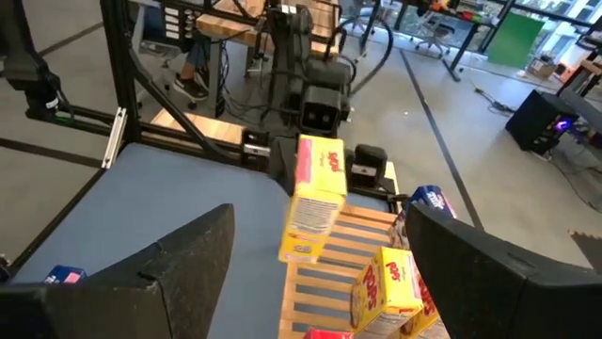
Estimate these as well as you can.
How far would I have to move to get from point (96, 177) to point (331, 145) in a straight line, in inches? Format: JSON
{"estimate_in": 26.2}
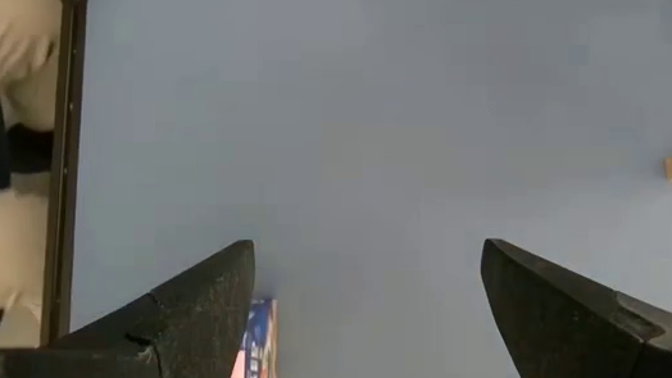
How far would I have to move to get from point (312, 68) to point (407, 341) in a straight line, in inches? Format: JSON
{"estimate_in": 8.8}
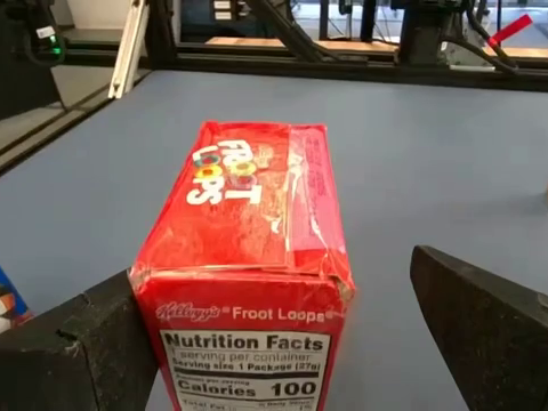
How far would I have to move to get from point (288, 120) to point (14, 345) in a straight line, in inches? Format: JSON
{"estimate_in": 14.3}
